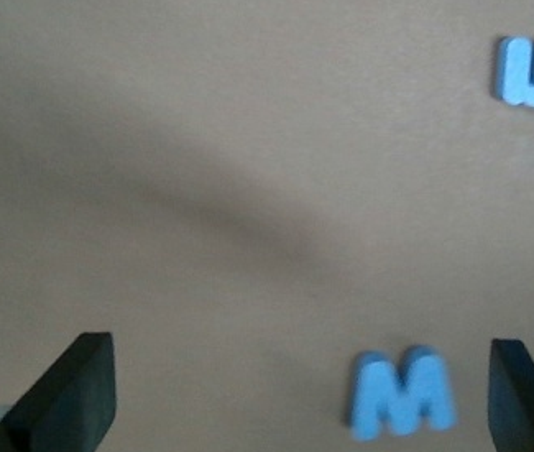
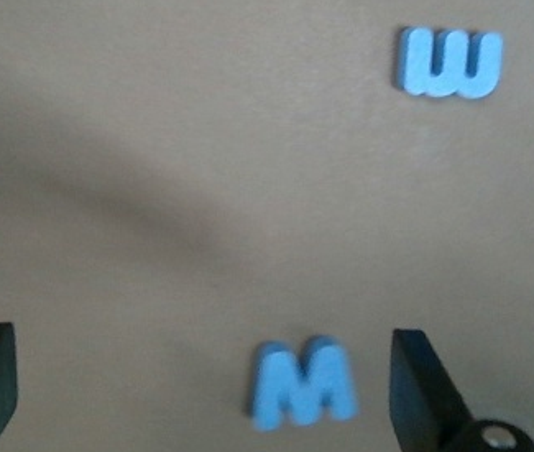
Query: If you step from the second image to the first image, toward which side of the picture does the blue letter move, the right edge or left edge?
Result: Right edge.
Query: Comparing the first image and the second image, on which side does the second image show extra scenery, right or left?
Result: Right.
